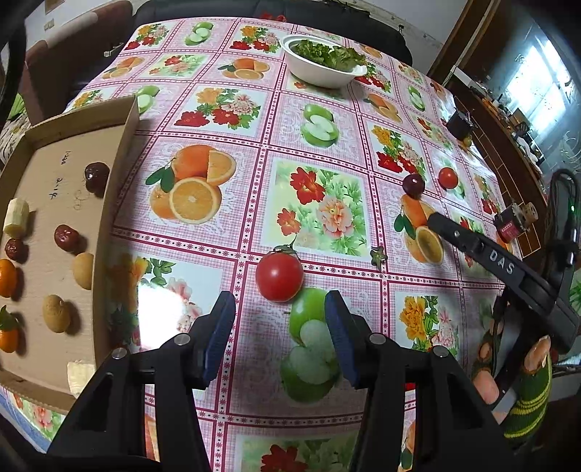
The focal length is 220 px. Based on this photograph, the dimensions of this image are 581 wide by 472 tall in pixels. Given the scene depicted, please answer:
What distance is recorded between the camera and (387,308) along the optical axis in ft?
0.557

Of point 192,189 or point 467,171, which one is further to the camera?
point 467,171

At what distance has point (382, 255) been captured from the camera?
185 mm

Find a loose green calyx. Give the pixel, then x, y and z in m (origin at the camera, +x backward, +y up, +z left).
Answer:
(378, 254), at (-0.185, -0.015, -0.087)

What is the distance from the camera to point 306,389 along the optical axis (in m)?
0.133

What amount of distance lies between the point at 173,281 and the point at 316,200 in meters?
0.140

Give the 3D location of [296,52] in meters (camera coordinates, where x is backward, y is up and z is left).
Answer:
(-0.260, 0.291, -0.027)

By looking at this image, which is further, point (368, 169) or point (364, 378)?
point (368, 169)

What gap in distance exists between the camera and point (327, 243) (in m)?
0.185

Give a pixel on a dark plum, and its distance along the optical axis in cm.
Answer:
(97, 176), 14.3 cm

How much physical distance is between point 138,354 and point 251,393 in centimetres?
9.1

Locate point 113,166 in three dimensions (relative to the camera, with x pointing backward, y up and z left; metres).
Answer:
(-0.135, 0.057, 0.132)

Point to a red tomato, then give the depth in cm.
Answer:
(279, 277), 14.1 cm

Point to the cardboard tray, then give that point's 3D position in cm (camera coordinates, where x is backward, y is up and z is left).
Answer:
[111, 203], at (-14.1, 2.8, 13.5)

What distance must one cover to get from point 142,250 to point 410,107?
52.2 cm

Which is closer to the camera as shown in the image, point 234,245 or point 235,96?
point 234,245

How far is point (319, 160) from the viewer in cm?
22.4

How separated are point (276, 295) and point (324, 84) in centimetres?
31.4

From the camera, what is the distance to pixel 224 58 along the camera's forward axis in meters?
0.290

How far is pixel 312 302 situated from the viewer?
162 mm

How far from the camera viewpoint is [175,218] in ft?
0.551
